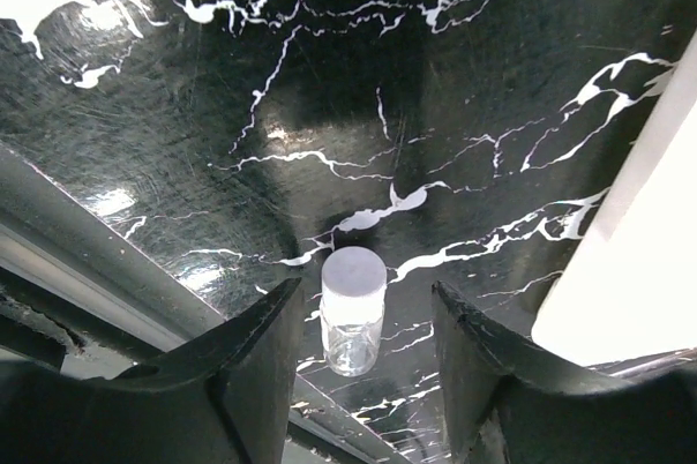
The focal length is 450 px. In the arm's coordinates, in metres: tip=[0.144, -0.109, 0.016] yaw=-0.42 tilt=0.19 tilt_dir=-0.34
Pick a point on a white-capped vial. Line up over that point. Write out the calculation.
White-capped vial: pixel (354, 274)
Going straight down, the gripper lands at: (365, 287)
Gap right in the image ≈ -0.003 m
Gap up in the image ≈ 0.013 m
Image right, in the arm's axes = (cos(yaw), sin(yaw)) = (cos(-0.42), sin(-0.42)) = (0.913, -0.408)
Image up, in the arm's axes = (-sin(yaw), cos(yaw)) = (0.408, 0.913)
Move = gap right × image right + gap up × image up = -0.003 × (0.913, -0.408) + 0.013 × (0.408, 0.913) = (0.003, 0.013) m
Goal = tip + move = (0.144, -0.109) + (0.003, 0.013) = (0.147, -0.096) m
Length of the move = √(0.003² + 0.013²) = 0.013 m
Already lined up (within 0.02 m)? 0.013 < 0.02, so yes
